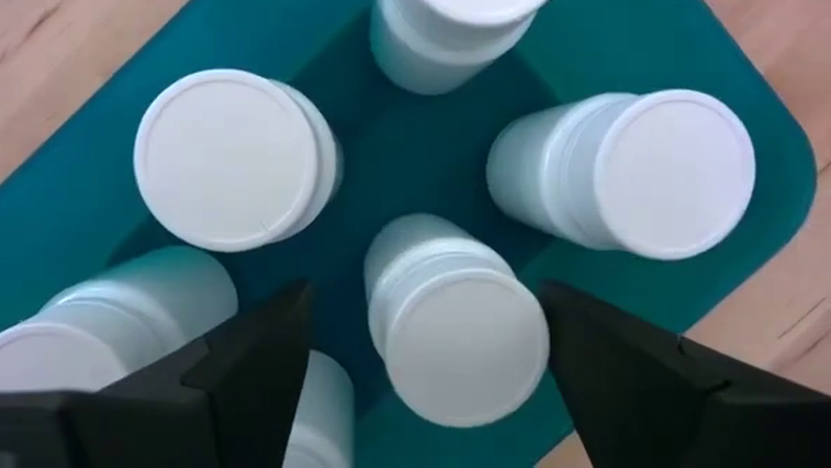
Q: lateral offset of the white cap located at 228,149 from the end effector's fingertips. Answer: 0.040 m left
